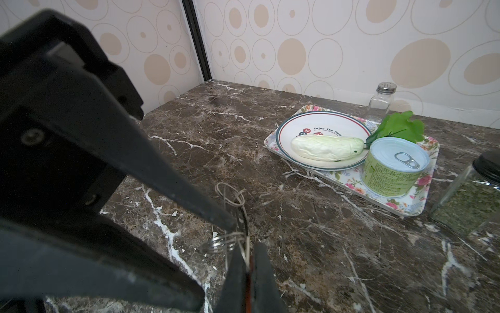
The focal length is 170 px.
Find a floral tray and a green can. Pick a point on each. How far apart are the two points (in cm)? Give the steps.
Floral tray: at (407, 205), depth: about 27.6 cm
Green can: at (396, 161), depth: about 26.3 cm
Gap in the image plane: about 7.1 cm
Depth gap = 27.6 - 26.3 = 1.3 cm
Distance = sqrt(gap in the image plane^2 + depth gap^2) = sqrt(7.1^2 + 1.3^2) = 7.2 cm
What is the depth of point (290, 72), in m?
0.621
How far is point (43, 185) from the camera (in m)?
0.073
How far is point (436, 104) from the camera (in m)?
0.439
